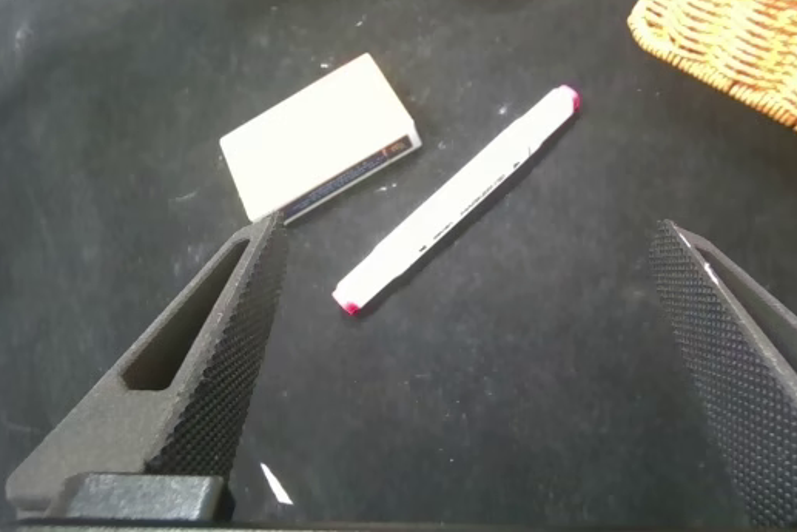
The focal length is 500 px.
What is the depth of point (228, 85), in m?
0.317
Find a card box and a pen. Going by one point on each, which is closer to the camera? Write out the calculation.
Card box: pixel (319, 139), depth ≈ 25.9 cm
Pen: pixel (458, 201), depth ≈ 23.2 cm
Compare the depths: 23.2 < 25.9
Closer: pen
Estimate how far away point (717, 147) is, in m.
0.224
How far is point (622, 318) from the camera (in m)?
0.205
